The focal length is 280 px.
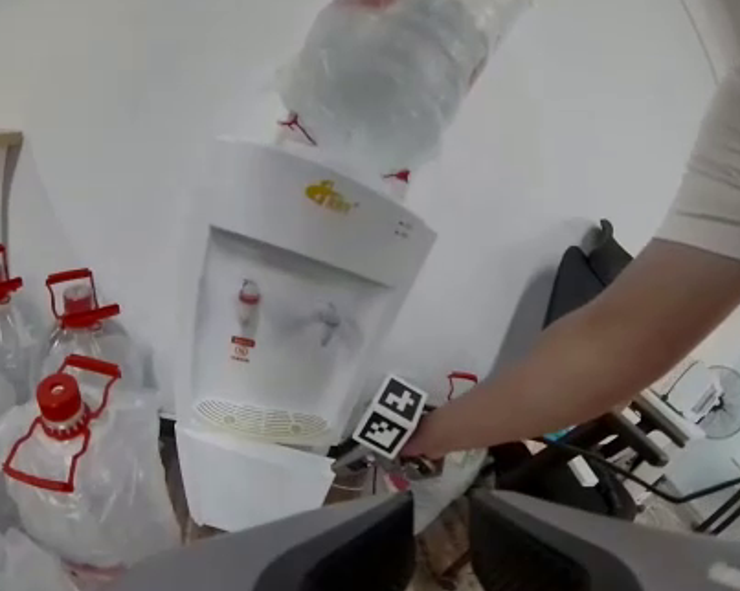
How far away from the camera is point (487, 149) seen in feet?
1.980

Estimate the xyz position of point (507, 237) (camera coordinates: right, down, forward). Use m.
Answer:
(0.359, -0.170, 0.695)

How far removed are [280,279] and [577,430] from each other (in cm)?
61.2

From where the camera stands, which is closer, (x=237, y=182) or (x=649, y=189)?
(x=237, y=182)

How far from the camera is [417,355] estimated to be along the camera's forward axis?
79.7 centimetres

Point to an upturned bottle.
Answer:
[406,32]

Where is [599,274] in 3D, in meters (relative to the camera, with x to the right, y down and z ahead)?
(0.683, -0.100, 0.673)

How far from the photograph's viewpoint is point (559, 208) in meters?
0.675

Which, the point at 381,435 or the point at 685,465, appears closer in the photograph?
the point at 381,435

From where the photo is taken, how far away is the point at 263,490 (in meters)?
0.468

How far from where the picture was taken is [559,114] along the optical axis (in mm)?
575

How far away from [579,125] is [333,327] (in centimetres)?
81.1

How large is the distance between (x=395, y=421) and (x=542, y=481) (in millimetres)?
569

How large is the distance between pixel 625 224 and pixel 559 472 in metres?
0.871

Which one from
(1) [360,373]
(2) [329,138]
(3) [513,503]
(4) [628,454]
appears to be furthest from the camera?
(4) [628,454]

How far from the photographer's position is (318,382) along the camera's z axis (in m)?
0.460

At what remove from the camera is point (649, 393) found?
73.8cm

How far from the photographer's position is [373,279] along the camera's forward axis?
0.390m
